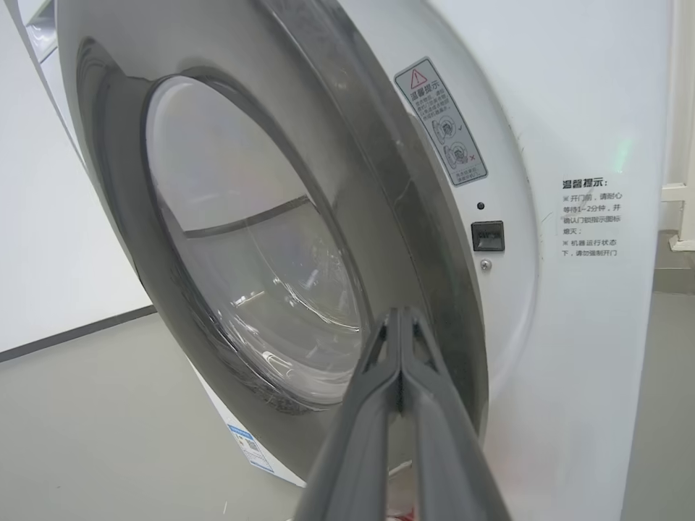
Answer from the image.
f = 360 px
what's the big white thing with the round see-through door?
a washing machine

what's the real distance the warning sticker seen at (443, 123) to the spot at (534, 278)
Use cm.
12.5cm

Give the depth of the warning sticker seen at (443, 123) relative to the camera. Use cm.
23.3cm

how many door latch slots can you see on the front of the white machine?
just one

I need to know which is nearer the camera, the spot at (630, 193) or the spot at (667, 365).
The spot at (630, 193)

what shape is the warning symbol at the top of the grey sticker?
a triangle

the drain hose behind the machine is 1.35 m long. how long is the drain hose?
1.35 m

